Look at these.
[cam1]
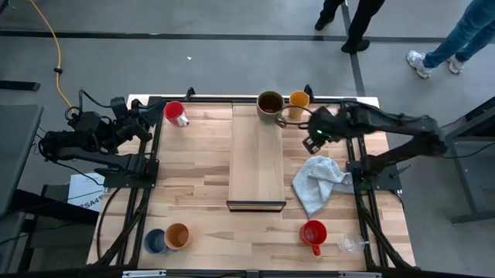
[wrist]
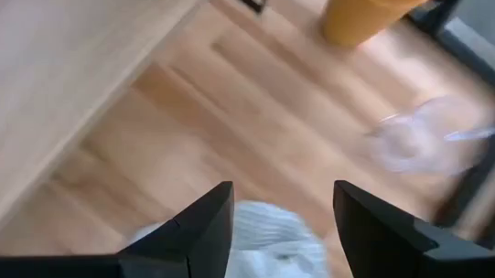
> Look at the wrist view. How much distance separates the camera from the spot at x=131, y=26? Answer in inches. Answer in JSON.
{"value_in": 8.0}
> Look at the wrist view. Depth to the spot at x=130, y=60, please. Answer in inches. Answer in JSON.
{"value_in": 7.9}
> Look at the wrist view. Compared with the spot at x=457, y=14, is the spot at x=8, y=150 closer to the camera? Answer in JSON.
{"value": true}
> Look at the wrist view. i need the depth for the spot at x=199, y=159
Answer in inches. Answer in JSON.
{"value_in": 13.2}
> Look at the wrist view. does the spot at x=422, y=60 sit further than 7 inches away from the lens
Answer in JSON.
{"value": true}
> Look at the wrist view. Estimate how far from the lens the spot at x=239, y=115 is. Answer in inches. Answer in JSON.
{"value_in": 13.5}
